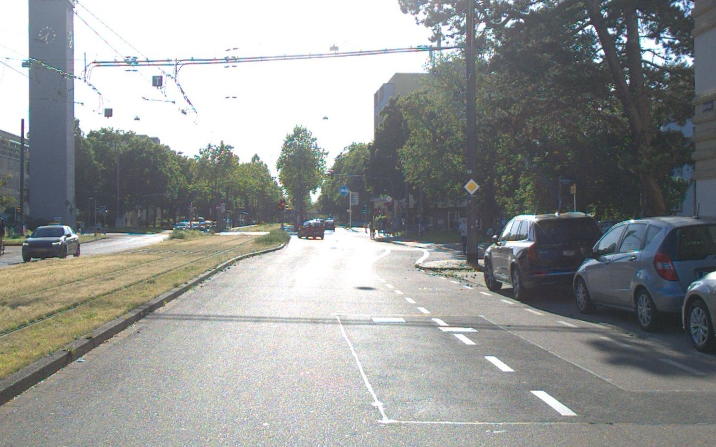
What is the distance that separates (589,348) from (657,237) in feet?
8.95

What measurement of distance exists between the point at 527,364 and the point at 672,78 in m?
24.7

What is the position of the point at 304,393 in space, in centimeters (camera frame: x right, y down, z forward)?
(-48, 143, 739)

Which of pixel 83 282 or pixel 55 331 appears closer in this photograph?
pixel 55 331

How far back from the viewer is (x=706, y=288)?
10.4 m

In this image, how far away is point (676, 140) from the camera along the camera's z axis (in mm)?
28162

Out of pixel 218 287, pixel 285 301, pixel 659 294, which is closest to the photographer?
pixel 659 294

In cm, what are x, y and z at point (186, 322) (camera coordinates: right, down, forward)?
(-260, 143, 1261)

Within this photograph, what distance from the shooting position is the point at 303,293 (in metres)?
18.1

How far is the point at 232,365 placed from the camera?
8.77 m

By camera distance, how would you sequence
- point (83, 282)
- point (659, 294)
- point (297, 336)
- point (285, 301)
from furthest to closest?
point (83, 282) → point (285, 301) → point (659, 294) → point (297, 336)

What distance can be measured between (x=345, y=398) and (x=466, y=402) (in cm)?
104

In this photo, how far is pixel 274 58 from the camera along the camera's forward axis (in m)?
29.4

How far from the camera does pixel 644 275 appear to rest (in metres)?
12.5

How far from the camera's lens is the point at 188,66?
97.2 feet

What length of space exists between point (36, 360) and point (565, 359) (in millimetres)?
5690

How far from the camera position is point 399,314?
14091mm

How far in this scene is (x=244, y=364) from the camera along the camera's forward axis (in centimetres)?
885

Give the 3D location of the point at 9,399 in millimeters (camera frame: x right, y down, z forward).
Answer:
(-2910, 1404, 6923)

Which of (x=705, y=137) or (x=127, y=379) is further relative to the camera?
(x=705, y=137)

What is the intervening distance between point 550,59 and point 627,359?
21.6 meters

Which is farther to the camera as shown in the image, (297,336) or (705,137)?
(705,137)

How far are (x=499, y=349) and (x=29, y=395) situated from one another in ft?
18.0
